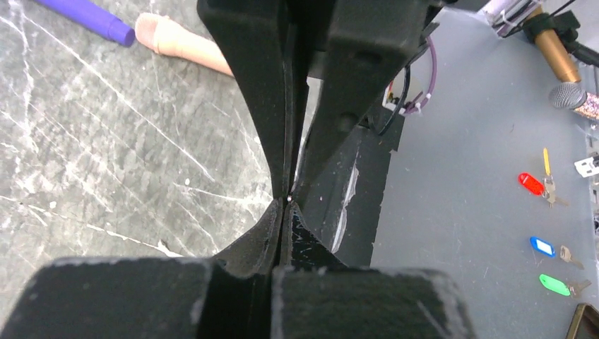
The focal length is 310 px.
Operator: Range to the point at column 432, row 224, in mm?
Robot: Roughly 438 mm.
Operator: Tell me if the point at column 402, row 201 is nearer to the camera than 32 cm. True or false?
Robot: False.
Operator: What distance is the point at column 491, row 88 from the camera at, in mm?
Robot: Estimated at 559 mm.
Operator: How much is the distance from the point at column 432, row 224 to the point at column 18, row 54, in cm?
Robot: approx 58.8 cm
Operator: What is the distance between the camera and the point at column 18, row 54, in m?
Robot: 0.375 m or so.
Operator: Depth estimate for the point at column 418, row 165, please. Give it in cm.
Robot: Close to 46.3 cm.
